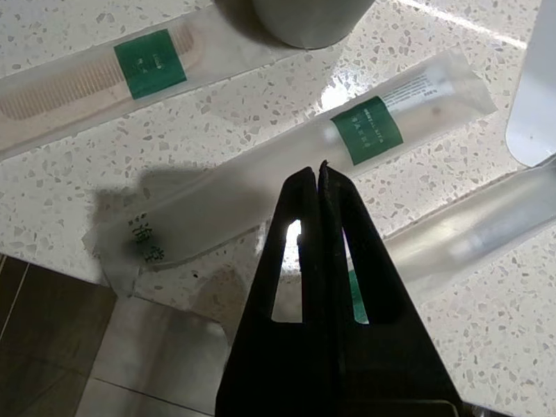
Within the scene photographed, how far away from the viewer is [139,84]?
0.22m

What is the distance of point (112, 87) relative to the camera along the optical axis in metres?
0.22

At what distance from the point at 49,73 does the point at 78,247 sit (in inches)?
3.46

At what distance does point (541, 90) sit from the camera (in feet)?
0.80

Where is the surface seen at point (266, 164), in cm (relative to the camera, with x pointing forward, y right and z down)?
(21.8, -0.6, -2.1)

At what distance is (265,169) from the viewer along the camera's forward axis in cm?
21.7

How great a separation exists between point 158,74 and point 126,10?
3.9 centimetres

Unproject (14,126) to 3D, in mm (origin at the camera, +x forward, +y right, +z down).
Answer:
(218, -129, -40)

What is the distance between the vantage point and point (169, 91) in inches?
8.86

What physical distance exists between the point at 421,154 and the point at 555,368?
135 millimetres

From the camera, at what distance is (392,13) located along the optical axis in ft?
0.78

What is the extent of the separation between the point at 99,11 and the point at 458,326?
0.25 metres

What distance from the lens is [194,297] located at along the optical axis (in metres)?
0.22

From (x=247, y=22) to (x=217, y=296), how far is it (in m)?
0.14

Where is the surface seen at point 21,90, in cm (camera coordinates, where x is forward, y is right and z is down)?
(21.9, -12.7, -5.8)

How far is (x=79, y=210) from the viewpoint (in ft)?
0.73

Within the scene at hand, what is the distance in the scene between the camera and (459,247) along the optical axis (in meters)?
0.23

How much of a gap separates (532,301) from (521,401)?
0.05m
